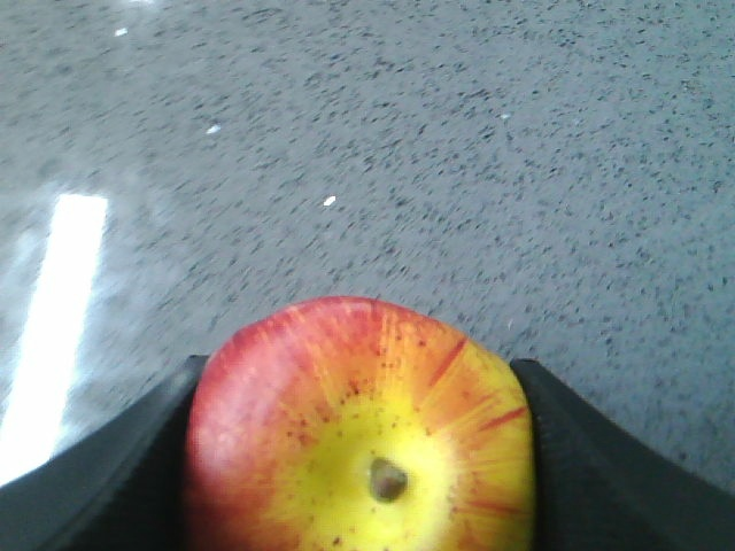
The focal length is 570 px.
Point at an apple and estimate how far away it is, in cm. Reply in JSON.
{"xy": [356, 427], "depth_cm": 9.5}
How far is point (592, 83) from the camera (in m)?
0.265
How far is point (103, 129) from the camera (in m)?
0.259
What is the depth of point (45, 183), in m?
0.252
